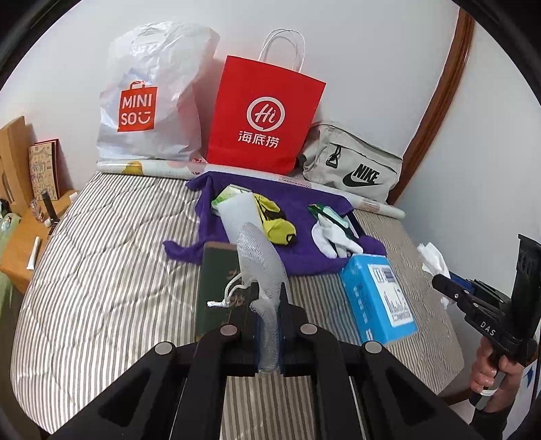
(1) Camera-to-purple cloth at [304, 200] range?
Solution: 479 mm from the camera.
(2) Camera-to-blue tissue pack at [379, 299] range?
Solution: 266 mm from the camera.
(3) Camera-to-patterned paper roll at [147, 167] range?
Solution: 376 mm from the camera.
(4) Camera-to-white plastic bag at [150, 101] range?
Solution: 303 mm from the camera.
(5) Camera-to-dark green box at [219, 282] range?
Solution: 211 mm from the camera.
(6) Camera-to-white glove at [333, 237] range?
Solution: 358 mm from the camera.
